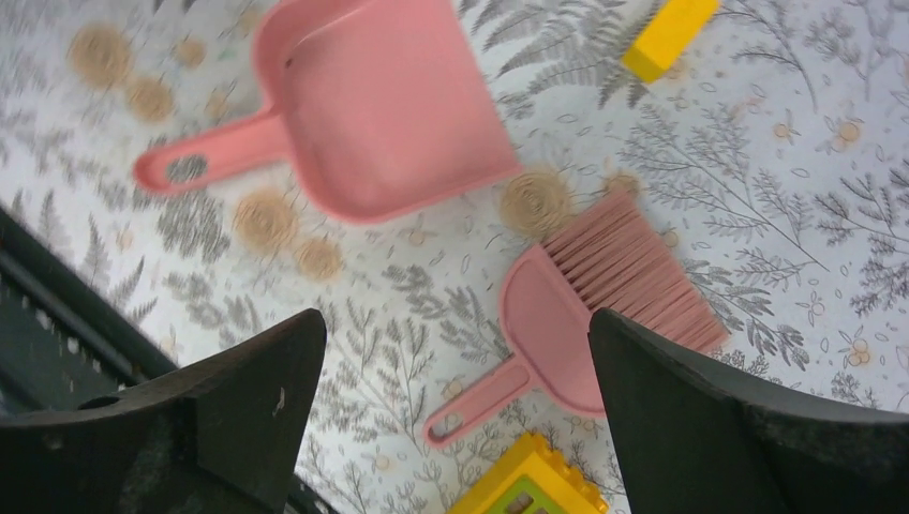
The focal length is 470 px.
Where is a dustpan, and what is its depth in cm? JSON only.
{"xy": [376, 117], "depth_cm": 29.1}
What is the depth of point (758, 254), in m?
0.293
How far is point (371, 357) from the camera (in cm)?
29.8
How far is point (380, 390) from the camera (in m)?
0.299
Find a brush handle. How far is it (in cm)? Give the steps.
Pixel: (506, 382)
Endpoints: (425, 439), (528, 367)
Apparent size = sqrt((528 - 425)**2 + (439 - 367)**2) = 126 px
Real size ~ 8.1 cm
Distance = focal length * real size / apparent size = 470 * 8.1 / 126 = 30.2 cm
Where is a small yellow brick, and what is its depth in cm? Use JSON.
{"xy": [657, 48], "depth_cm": 26.3}
